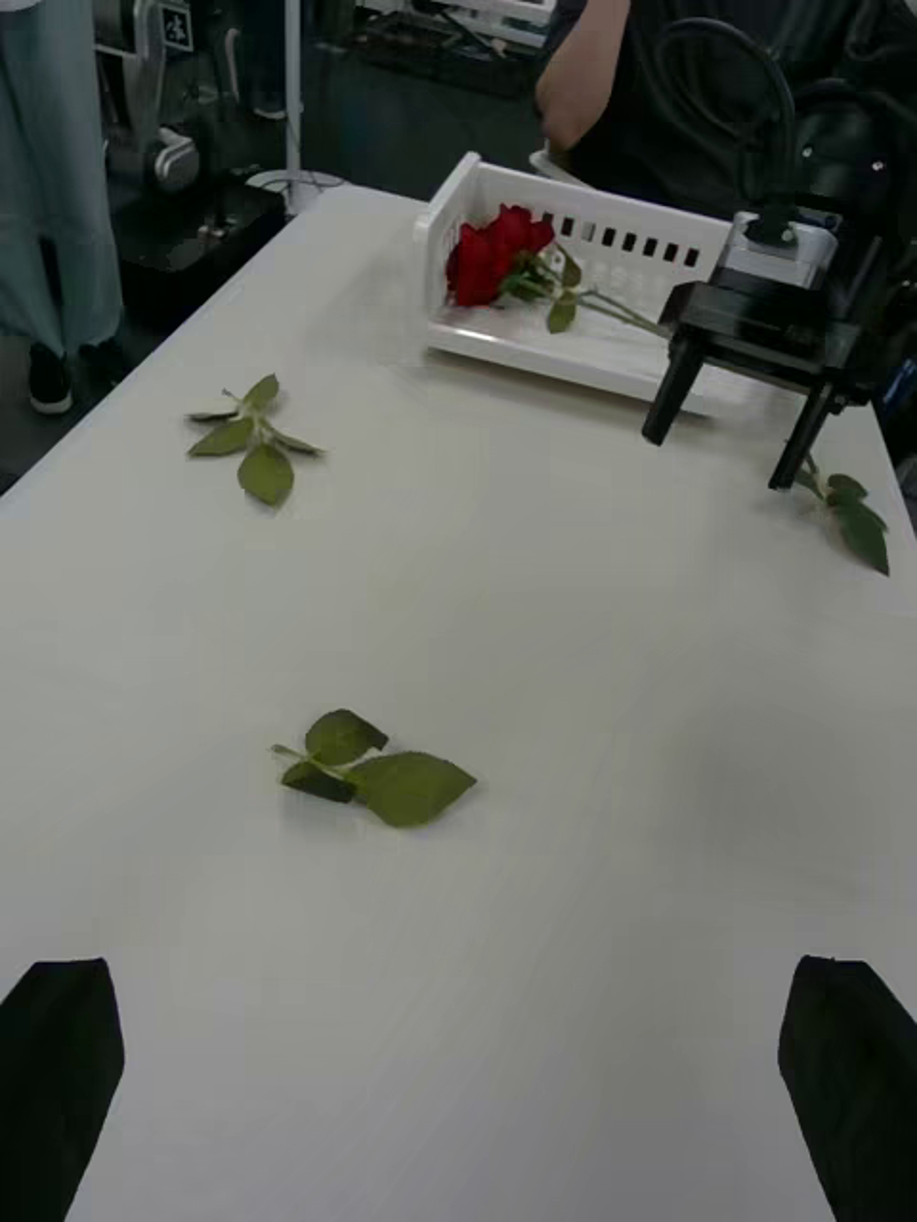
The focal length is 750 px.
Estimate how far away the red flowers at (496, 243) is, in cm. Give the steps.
Actual span ≈ 13.1 cm
Edges: (449, 293), (528, 211)
Apparent span = sqrt((528 - 449)^2 + (293 - 211)^2) = 114 px
Depth = focal length * actual span / apparent span = 750 * 13.1 / 114 = 86.2 cm
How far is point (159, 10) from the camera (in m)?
1.820
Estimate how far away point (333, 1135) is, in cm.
31.6
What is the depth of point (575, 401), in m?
0.738
